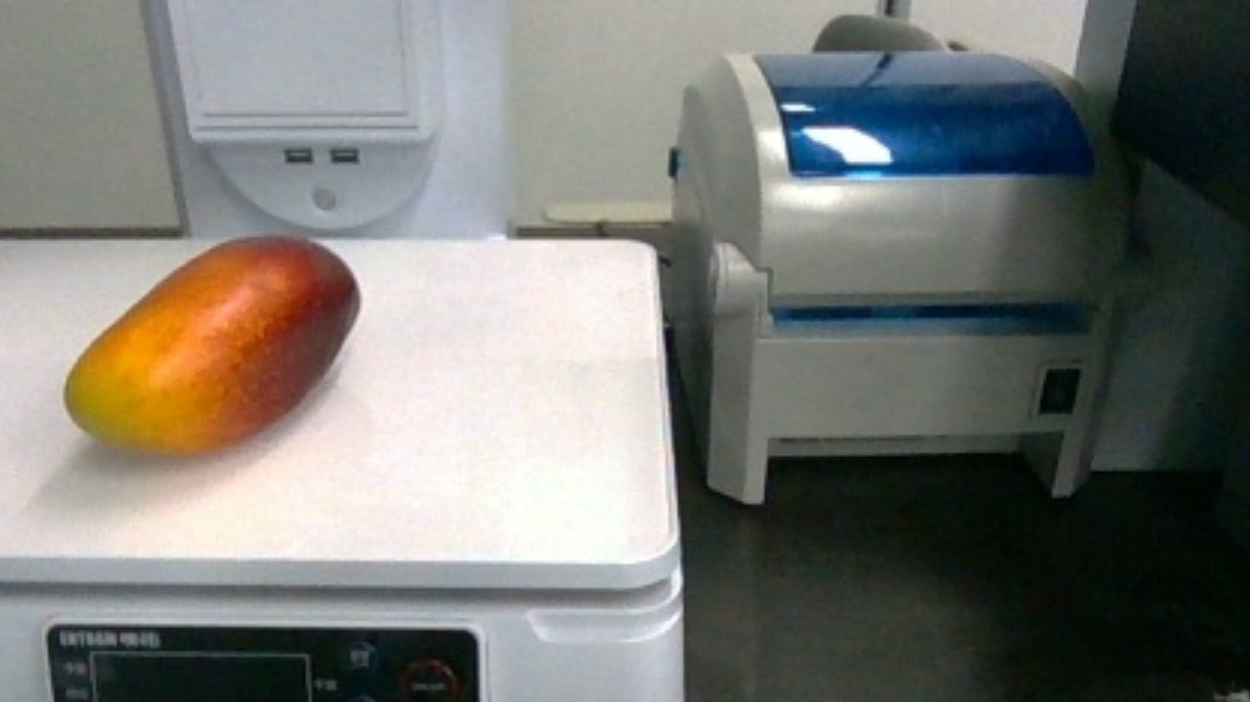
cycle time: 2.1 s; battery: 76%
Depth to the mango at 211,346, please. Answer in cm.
38.9
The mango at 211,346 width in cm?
5.9
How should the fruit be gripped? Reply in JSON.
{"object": "mango", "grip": "across its narrower sides", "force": "gentle", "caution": "avoid bruising the skin"}
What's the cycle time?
The cycle time is 2.1 s.
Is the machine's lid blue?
Yes, it's blue.
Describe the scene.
A red, orange and yellow mango lies on the flat white top of what looks like a weighing scale with a dark control panel. To the right, a pale grey machine with a translucent blue lid, probably a label printer, stands on a dark surface.
